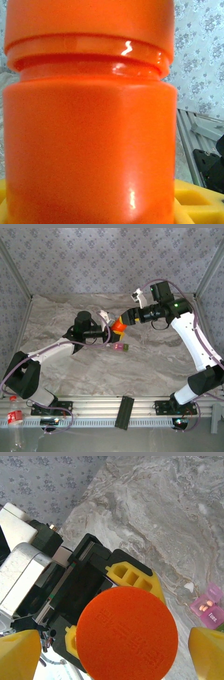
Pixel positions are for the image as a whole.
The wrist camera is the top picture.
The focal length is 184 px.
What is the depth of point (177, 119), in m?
0.63
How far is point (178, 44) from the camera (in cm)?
56.2
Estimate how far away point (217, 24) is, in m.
0.51
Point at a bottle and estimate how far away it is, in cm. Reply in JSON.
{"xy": [88, 140], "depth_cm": 4.6}
